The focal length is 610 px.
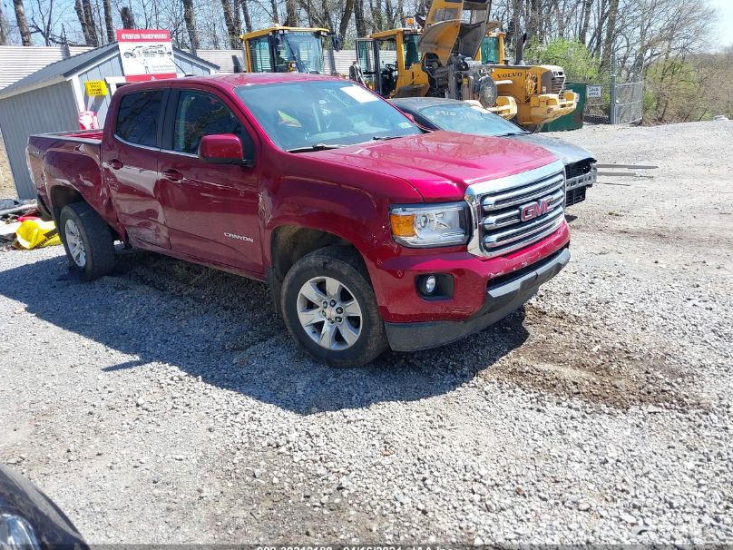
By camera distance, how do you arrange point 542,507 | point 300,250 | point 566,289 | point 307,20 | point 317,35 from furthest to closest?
1. point 307,20
2. point 317,35
3. point 566,289
4. point 300,250
5. point 542,507

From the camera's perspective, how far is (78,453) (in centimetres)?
361

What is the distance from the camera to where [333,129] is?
4.87 m

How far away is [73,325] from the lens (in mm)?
5581

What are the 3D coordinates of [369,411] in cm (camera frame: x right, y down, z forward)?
(2, 86, 384)

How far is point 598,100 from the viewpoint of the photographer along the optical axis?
80.6 ft

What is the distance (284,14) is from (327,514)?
120 feet

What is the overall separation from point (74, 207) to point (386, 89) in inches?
509

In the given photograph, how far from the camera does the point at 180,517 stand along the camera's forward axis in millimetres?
3025

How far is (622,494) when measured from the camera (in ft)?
9.86

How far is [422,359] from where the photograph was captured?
4424 millimetres

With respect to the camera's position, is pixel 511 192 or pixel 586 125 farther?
pixel 586 125

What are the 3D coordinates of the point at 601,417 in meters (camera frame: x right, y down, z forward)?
(1.39, 0.84, 3.63)

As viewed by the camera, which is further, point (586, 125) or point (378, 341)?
point (586, 125)

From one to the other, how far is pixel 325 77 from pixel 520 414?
3454mm

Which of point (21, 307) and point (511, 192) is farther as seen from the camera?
point (21, 307)

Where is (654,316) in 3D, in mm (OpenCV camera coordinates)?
(2306, 331, 4914)

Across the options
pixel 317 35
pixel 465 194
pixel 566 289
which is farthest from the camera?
pixel 317 35

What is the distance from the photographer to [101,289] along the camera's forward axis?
21.1 feet

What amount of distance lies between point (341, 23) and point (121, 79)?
25079mm

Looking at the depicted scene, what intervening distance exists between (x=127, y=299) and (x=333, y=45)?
12406 millimetres

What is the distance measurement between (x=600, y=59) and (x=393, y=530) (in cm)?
3626

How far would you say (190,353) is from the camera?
479 centimetres
